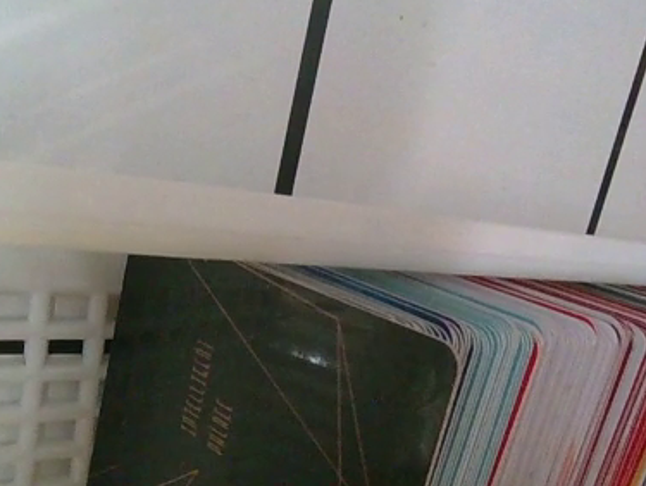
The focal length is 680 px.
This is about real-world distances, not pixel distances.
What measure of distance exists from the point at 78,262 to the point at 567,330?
76 millimetres

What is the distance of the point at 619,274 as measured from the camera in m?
0.126

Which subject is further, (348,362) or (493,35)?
(493,35)

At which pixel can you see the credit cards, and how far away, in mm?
(595, 407), 105 mm

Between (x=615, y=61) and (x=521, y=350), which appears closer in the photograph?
(x=521, y=350)

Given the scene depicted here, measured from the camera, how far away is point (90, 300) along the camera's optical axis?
0.112 meters

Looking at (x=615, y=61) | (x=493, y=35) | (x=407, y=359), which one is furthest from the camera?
(x=615, y=61)

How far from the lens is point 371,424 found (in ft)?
0.247

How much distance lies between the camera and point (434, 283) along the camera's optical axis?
0.333ft

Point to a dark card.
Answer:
[269,442]

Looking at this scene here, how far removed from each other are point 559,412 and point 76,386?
79 mm

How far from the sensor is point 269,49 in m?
0.122

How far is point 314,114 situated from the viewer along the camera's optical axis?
13.0 cm

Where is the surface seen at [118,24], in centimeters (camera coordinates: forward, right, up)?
(10.6, -3.1, 3.3)

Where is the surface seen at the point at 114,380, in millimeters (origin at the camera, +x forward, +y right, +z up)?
(112, -35, -23)

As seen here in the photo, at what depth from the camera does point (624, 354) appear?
106 millimetres

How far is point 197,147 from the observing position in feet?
0.386

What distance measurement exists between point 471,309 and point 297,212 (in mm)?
27

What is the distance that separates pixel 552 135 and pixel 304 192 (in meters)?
0.071
